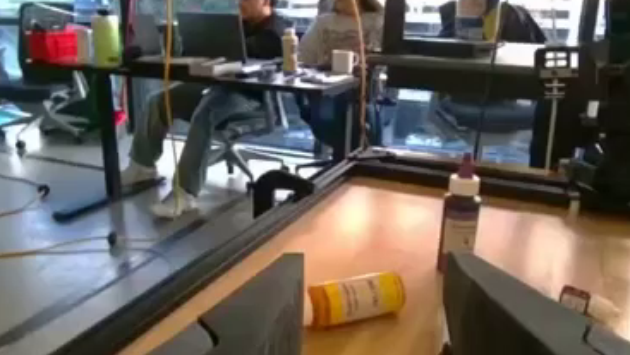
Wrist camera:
1. How much is the distance from the point at (x=169, y=179) to the point at (x=579, y=220)? I need it in cm. Leave out the unit.
318
2. Range to the point at (x=169, y=179)? I need it in cm. Leave out the unit.
361
3. Tell which is farther away: the point at (x=230, y=139) or the point at (x=620, y=31).
point at (x=230, y=139)
4. Tell me the depth offset from the point at (x=579, y=220) to the point at (x=93, y=252). I need it in cm. Leave out the unit.
200
5. For this image, is the point at (x=493, y=91) less than 44 centimetres away from the camera? (Y/N)
N
6. How far back from the lens is the point at (x=545, y=86)? I need it in cm. Leave out the unit.
61
